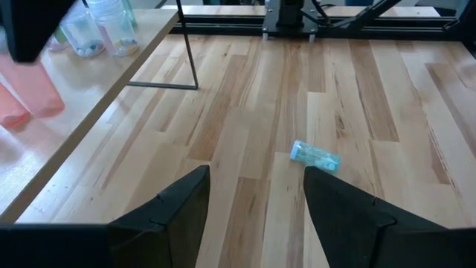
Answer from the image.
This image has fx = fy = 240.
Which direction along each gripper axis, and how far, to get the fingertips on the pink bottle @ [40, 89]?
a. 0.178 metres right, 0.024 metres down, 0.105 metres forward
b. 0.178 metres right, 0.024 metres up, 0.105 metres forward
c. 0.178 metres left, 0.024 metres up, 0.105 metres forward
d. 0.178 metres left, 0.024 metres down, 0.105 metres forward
c

